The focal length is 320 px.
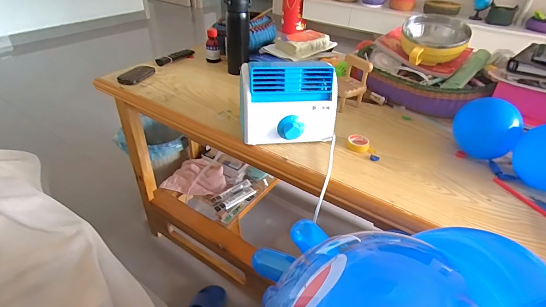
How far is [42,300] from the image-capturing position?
0.541m

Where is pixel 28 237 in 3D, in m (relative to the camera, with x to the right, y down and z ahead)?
(-0.494, 0.169, 0.636)

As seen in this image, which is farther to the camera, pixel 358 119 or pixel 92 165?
pixel 92 165

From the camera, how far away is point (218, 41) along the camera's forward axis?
39.87 inches

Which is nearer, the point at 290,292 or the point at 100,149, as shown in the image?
the point at 290,292

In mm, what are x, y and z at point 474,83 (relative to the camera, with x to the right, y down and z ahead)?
(474, -164, 742)

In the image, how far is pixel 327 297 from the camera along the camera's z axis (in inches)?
11.16

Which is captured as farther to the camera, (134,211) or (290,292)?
(134,211)

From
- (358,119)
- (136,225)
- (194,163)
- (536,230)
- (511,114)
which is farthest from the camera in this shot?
(136,225)

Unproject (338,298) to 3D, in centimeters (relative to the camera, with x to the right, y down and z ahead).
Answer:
(5.8, 13.0, 28.2)

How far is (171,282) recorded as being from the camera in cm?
132.9

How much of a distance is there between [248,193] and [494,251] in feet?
2.967

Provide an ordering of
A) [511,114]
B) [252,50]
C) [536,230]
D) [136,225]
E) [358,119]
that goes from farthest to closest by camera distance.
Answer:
[136,225], [252,50], [358,119], [511,114], [536,230]

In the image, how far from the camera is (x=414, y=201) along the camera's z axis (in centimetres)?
52.4

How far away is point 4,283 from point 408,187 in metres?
0.729

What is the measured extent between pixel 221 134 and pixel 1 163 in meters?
0.684

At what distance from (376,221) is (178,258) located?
1067 millimetres

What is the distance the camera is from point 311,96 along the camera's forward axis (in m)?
0.621

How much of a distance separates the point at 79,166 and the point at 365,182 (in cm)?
137.6

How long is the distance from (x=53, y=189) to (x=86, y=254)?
2.884ft

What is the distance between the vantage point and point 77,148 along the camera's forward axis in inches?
60.79

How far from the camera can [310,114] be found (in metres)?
0.631

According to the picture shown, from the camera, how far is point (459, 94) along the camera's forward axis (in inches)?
27.80
